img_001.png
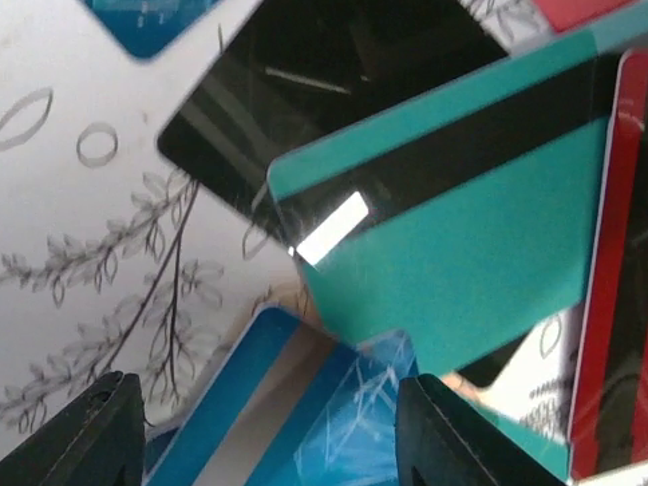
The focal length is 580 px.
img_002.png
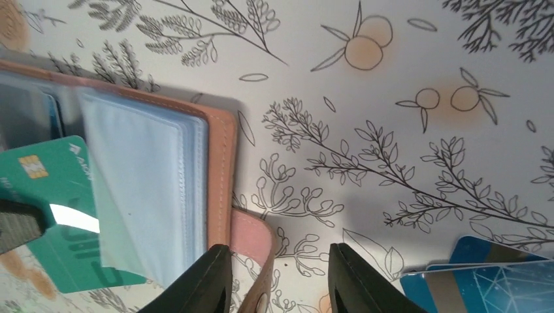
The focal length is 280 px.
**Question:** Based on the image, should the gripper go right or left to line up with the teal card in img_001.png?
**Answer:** right

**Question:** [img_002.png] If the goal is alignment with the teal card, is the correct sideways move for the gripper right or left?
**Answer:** left

